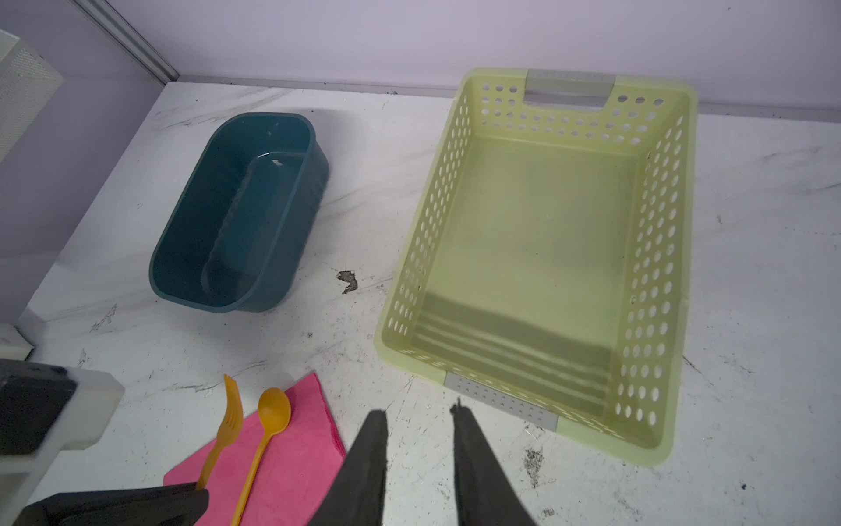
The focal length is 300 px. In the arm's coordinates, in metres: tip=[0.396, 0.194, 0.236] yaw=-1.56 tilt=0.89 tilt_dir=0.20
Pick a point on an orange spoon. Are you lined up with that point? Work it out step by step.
Orange spoon: at (273, 412)
Going straight down, the gripper lands at: (462, 400)
Gap right in the image: about -0.198 m
Gap up in the image: about -0.011 m
Image right, in the arm's axes = (cos(yaw), sin(yaw)) = (cos(-1.56), sin(-1.56)) = (0.011, -1.000)
Image up, in the arm's axes = (-sin(yaw), cos(yaw)) = (1.000, 0.011)
Move = gap right * image right + gap up * image up = -0.198 * (0.011, -1.000) + (-0.011) * (1.000, 0.011) = (-0.013, 0.198) m
Target = tip + move = (0.396, 0.194) + (-0.013, 0.198) = (0.383, 0.392) m
Length of the move = sqrt((-0.013)^2 + 0.198^2) = 0.198 m
Lined up (within 0.02 m)? 0.198 >= 0.02, so no
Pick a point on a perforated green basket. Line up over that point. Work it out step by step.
Perforated green basket: at (454, 182)
Going straight down, the gripper lands at: (462, 400)
Gap right in the image: about 0.008 m (as if seen from straight overhead; perspective puts the point's pixel left of the landing spot)
Gap up in the image: about 0.221 m
Image right, in the arm's axes = (cos(yaw), sin(yaw)) = (cos(-1.56), sin(-1.56)) = (0.011, -1.000)
Image up, in the arm's axes = (-sin(yaw), cos(yaw)) = (1.000, 0.011)
Move = gap right * image right + gap up * image up = 0.008 * (0.011, -1.000) + 0.221 * (1.000, 0.011) = (0.221, -0.006) m
Target = tip + move = (0.396, 0.194) + (0.221, -0.006) = (0.617, 0.188) m
Length of the move = sqrt(0.221^2 + (-0.006)^2) = 0.221 m
Lined up already (within 0.02 m)? 0.221 >= 0.02, so no
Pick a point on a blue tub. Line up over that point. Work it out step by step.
Blue tub: at (313, 182)
Going straight down, the gripper lands at: (462, 400)
Gap right in the image: about -0.166 m
Gap up in the image: about 0.236 m
Image right, in the arm's axes = (cos(yaw), sin(yaw)) = (cos(-1.56), sin(-1.56)) = (0.011, -1.000)
Image up, in the arm's axes = (-sin(yaw), cos(yaw)) = (1.000, 0.011)
Move = gap right * image right + gap up * image up = -0.166 * (0.011, -1.000) + 0.236 * (1.000, 0.011) = (0.234, 0.169) m
Target = tip + move = (0.396, 0.194) + (0.234, 0.169) = (0.630, 0.363) m
Length of the move = sqrt(0.234^2 + 0.169^2) = 0.289 m
Lined up already (within 0.02 m)? 0.289 >= 0.02, so no
